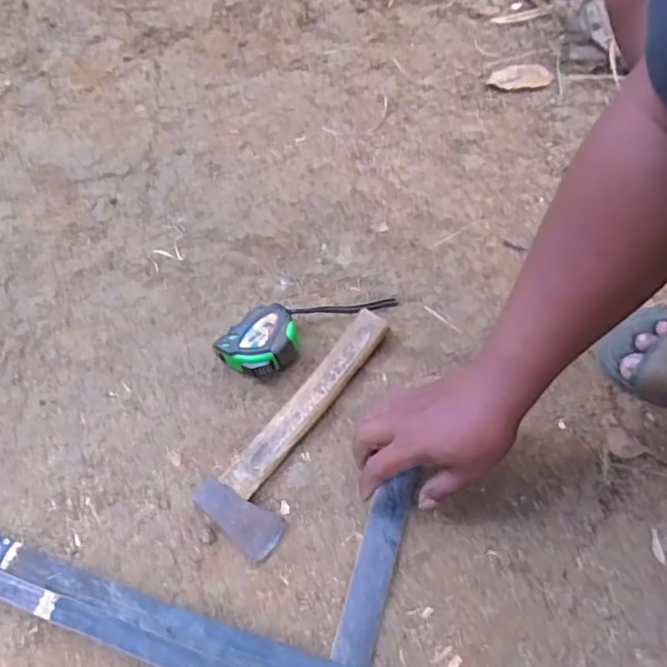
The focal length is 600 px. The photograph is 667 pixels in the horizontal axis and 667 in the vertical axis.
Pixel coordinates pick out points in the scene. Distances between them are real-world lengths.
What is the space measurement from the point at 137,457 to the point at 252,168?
414mm

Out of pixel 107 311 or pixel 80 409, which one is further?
pixel 107 311

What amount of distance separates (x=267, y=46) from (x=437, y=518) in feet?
2.46

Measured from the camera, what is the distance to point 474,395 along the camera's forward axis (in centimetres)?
47.1

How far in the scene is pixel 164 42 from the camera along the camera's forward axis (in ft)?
3.19

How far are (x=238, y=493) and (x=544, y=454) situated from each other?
0.977ft

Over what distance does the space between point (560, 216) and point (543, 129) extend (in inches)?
19.26

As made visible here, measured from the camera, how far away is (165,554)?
53.8 centimetres

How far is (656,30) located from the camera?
0.33m

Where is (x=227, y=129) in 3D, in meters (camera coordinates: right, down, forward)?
(-0.148, -0.277, 0.847)

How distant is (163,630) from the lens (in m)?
0.48

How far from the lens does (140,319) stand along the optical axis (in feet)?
2.21

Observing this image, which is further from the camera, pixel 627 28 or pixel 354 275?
pixel 354 275

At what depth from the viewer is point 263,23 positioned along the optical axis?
0.97 meters

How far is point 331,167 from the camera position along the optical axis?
80.1 cm

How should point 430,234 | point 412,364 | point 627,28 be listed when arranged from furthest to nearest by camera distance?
1. point 430,234
2. point 412,364
3. point 627,28

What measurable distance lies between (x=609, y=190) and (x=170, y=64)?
775 millimetres

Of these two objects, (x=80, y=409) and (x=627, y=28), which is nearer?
(x=627, y=28)

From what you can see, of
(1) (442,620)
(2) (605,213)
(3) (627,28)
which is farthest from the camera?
(1) (442,620)

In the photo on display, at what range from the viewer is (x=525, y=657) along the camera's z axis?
48.5cm

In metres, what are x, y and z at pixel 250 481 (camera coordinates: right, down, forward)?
(-0.080, 0.143, 0.559)

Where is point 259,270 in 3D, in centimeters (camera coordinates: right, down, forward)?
(-8.8, -7.2, 71.1)

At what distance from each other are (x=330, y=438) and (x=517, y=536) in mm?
196
